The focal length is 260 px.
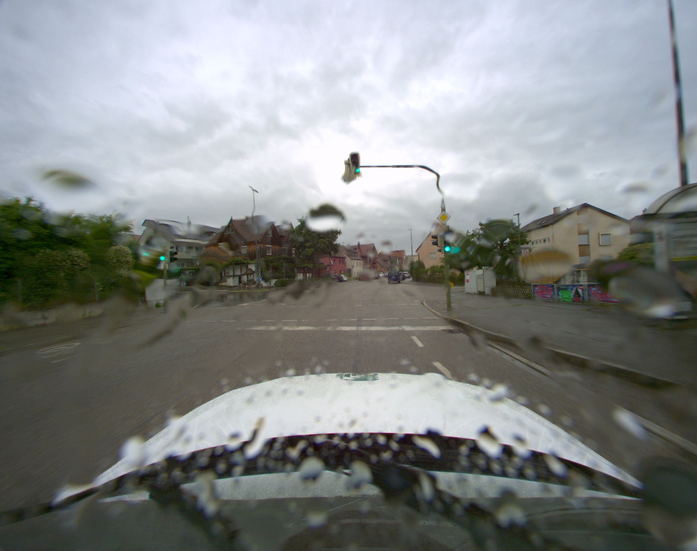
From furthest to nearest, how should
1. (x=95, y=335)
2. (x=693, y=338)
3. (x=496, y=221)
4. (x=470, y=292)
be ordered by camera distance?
(x=496, y=221) > (x=470, y=292) > (x=95, y=335) > (x=693, y=338)

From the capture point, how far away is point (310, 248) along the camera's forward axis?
123 feet

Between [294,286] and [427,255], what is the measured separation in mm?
29612

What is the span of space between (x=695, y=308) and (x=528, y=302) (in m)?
5.39

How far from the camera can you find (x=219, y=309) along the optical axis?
41.6ft

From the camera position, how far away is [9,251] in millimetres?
9061

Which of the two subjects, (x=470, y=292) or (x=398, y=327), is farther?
(x=470, y=292)

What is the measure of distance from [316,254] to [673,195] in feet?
120

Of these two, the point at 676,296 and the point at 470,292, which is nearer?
the point at 676,296

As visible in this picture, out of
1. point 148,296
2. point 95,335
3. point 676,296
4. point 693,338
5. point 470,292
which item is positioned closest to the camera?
point 693,338

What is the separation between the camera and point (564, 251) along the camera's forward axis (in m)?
33.6

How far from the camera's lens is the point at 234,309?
40.8 feet

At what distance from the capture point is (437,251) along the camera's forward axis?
52.0m

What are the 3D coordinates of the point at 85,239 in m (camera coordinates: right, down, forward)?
(-11.45, -1.45, 11.17)

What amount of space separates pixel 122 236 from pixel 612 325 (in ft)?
68.1

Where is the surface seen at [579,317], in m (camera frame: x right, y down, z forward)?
(6.07, 1.15, 7.02)

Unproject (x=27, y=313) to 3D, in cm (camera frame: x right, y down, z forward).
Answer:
(-1062, 128, 851)

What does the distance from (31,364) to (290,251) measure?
126 ft

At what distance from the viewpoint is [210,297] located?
37.2 m

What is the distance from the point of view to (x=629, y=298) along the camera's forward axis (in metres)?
7.85

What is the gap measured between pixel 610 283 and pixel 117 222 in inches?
946

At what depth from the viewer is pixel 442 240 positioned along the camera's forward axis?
51.6 metres

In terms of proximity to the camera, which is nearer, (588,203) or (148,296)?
(148,296)
